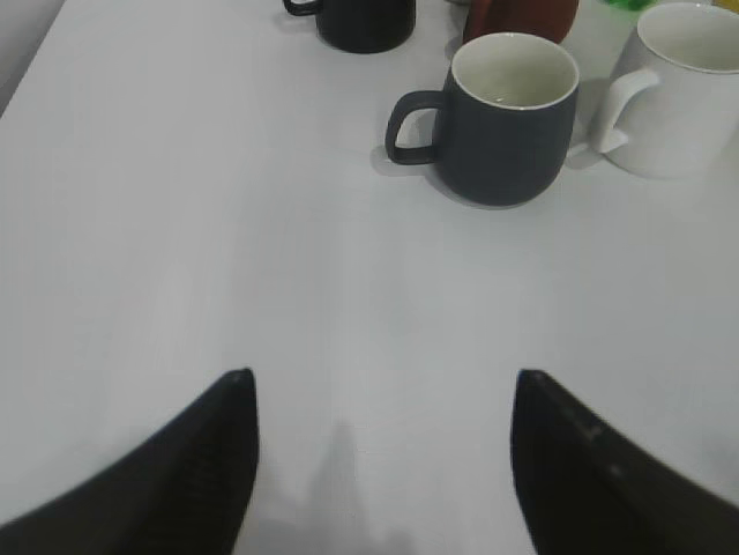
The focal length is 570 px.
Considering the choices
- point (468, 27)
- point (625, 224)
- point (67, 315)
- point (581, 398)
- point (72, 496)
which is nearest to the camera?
point (72, 496)

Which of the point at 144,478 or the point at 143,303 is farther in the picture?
the point at 143,303

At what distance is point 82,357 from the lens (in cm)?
31.6

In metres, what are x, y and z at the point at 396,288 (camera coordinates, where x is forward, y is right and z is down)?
(0.343, 0.016, 0.018)

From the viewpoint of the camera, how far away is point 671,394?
0.300 meters

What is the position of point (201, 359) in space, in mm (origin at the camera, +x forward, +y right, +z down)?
(315, -93, 56)

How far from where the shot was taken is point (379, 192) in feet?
1.292

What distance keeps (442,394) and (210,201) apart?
205mm

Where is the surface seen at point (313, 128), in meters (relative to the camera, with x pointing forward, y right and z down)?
(0.436, -0.043, -0.099)

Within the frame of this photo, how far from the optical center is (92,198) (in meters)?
0.391

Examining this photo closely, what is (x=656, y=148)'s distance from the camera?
1.249 feet

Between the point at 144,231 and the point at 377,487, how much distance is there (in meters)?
0.221

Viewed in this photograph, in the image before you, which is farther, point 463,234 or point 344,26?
point 344,26

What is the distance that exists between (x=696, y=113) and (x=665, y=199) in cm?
5.9

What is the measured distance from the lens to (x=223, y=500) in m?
0.099

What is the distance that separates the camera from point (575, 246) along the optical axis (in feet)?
1.188

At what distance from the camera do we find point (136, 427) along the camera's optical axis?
29.1cm

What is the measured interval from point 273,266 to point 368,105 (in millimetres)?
172

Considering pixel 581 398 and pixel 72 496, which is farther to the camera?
pixel 581 398

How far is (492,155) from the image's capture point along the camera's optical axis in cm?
34.6

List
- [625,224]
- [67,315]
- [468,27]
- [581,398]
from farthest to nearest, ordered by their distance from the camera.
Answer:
[468,27], [625,224], [67,315], [581,398]

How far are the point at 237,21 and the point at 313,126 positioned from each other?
17.0 cm

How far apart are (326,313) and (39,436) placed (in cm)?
15.8
